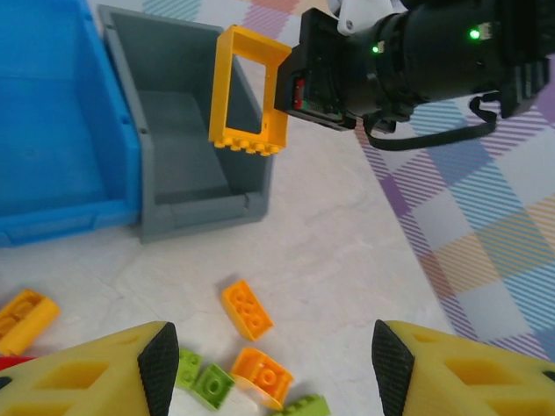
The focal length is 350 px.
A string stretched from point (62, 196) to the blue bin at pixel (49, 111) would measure 0.115 m.
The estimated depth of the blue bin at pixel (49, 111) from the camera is 0.400 m.
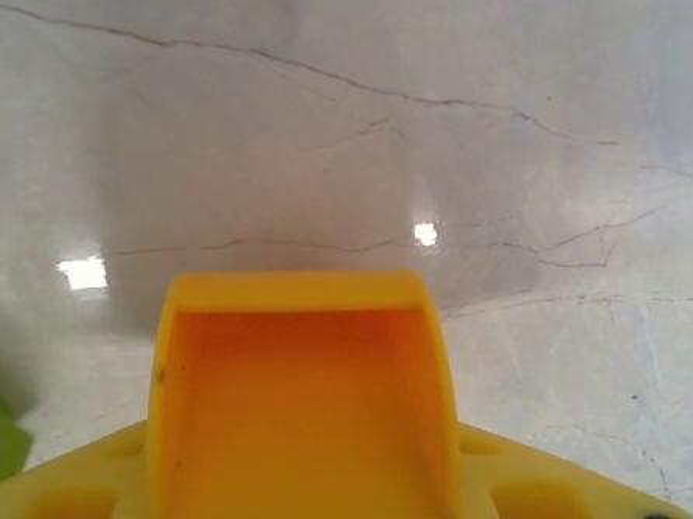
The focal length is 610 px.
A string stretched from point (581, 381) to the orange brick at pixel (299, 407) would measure 0.076 m.
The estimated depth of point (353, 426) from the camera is 0.073 m.
